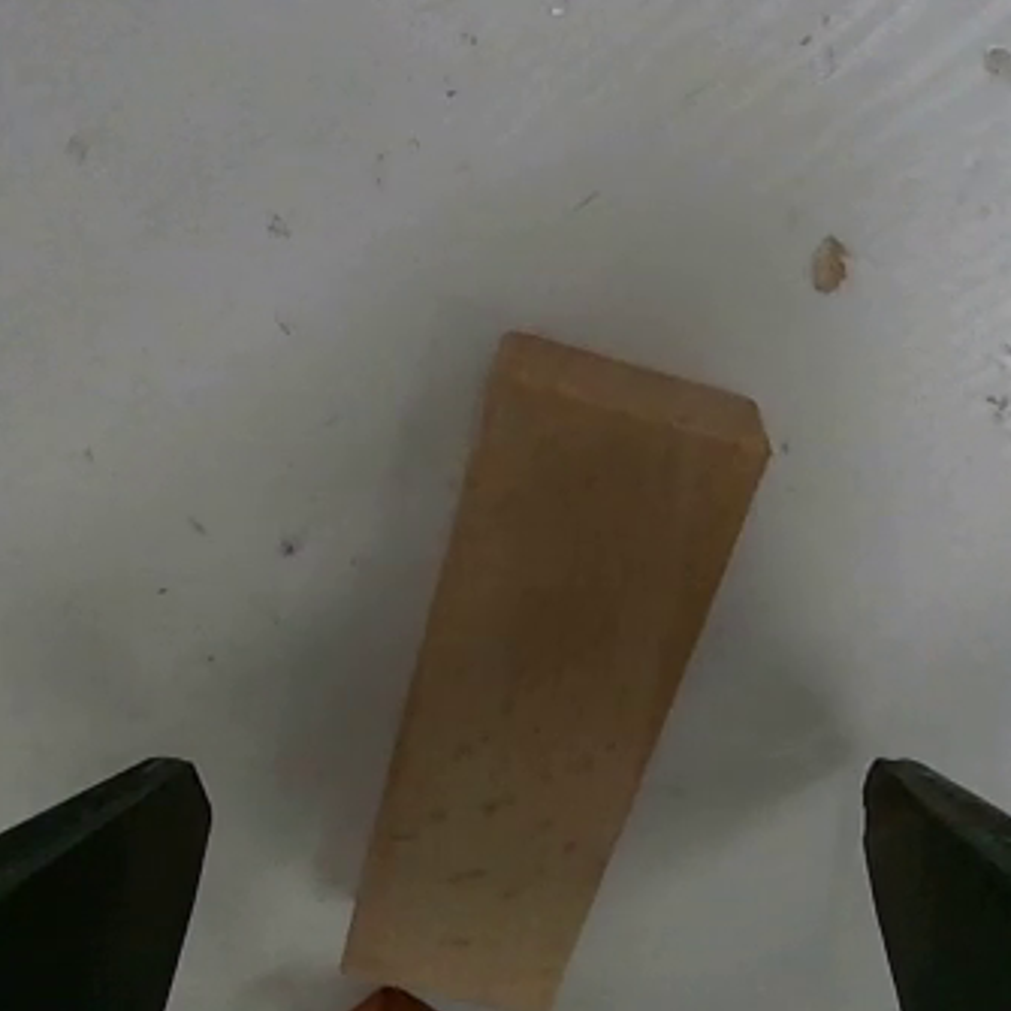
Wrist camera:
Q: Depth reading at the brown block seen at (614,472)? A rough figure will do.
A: I'd estimate 0.12 m.
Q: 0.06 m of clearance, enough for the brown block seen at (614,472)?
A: Yes
